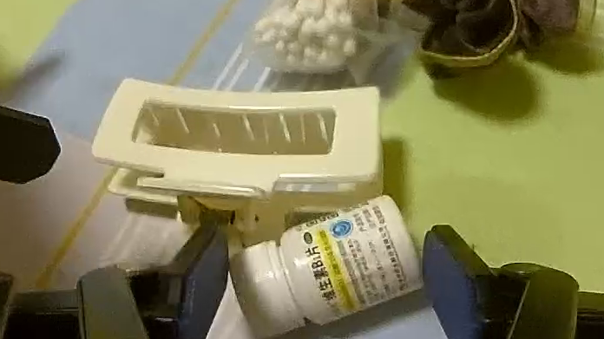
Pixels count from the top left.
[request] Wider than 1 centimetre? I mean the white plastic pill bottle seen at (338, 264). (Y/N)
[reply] Y.
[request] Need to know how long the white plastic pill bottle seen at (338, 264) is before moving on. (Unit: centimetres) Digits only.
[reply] 5
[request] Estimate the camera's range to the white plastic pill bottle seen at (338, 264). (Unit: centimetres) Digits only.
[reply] 15
